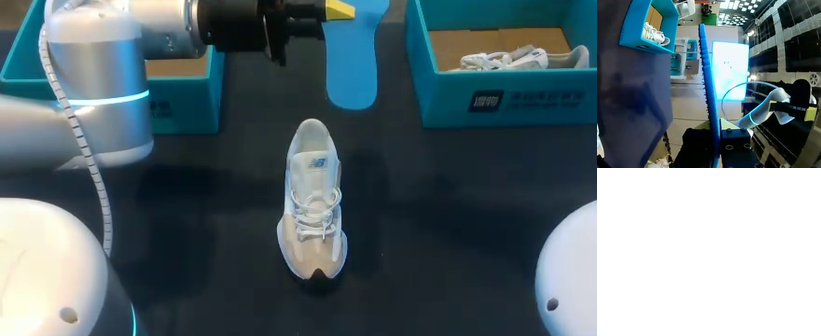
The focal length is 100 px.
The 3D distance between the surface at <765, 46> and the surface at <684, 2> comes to 17.0 feet.
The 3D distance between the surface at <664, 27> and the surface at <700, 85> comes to 5.5 feet.
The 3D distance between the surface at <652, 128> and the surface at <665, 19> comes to 2.6 feet.
